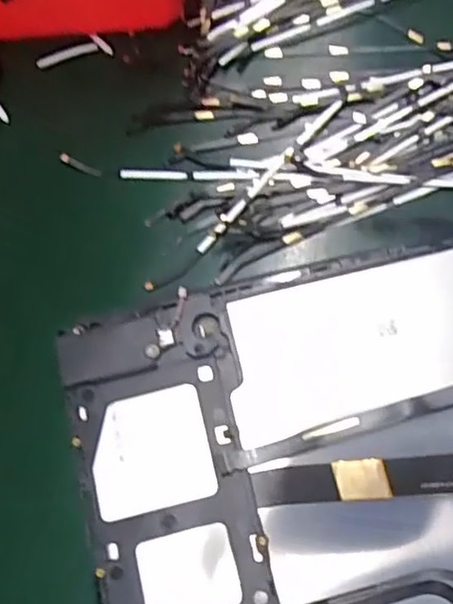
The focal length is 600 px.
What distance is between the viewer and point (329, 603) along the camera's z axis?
0.608 feet

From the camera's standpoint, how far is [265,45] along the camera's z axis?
0.327m

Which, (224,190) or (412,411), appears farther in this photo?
(224,190)

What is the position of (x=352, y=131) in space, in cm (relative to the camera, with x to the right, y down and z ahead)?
(6.3, -8.2, 30.1)

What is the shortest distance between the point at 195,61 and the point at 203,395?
187 millimetres

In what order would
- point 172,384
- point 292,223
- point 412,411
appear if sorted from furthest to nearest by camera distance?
point 292,223, point 172,384, point 412,411

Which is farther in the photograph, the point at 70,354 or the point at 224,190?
the point at 224,190

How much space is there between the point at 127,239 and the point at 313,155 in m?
0.098

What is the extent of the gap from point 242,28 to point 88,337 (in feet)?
0.630

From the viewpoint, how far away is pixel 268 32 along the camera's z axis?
33.1cm

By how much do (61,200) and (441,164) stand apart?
0.184 meters

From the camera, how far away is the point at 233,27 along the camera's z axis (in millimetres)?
333

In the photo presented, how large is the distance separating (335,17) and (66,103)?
5.73 inches

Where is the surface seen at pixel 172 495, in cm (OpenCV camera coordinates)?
(-1.9, 6.9, 20.8)

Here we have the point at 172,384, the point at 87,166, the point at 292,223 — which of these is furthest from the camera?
the point at 87,166

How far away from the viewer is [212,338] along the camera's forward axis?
0.738 feet

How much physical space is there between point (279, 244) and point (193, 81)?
0.331ft

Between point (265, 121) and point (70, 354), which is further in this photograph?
point (265, 121)

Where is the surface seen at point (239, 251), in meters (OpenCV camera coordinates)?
(0.007, -0.022, 0.286)

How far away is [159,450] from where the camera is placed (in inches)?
8.49

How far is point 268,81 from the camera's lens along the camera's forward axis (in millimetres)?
321

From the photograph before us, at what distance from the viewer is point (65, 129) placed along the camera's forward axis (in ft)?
1.069

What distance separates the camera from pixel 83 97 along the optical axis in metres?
0.334
